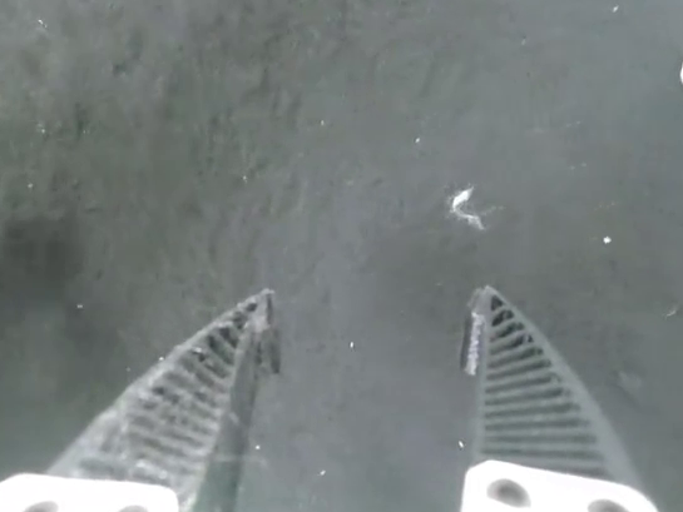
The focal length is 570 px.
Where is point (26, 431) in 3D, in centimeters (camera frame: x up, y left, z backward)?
(-5.5, 9.9, -17.8)

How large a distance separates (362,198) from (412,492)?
0.319ft

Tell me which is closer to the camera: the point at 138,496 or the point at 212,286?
the point at 138,496

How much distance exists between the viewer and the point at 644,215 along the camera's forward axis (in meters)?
0.199

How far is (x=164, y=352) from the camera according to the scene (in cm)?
18.2

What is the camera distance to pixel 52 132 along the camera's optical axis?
181mm

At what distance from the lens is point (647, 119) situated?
0.658 ft

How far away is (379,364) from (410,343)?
0.041 feet

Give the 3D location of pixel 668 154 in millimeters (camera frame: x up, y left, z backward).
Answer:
(35, -113, -201)

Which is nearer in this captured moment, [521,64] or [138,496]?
[138,496]

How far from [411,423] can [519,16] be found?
0.470ft

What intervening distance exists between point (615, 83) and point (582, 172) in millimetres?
34

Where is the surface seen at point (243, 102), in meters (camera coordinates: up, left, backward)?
(0.052, 0.033, -0.187)

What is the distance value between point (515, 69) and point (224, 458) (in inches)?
6.37

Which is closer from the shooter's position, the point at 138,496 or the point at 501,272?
the point at 138,496

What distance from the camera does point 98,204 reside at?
7.16 inches

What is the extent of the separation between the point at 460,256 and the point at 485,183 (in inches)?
1.03

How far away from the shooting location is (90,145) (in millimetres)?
182

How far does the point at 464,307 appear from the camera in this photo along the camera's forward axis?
0.193 m

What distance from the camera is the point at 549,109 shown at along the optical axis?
197mm

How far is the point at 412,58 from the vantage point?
0.634 ft
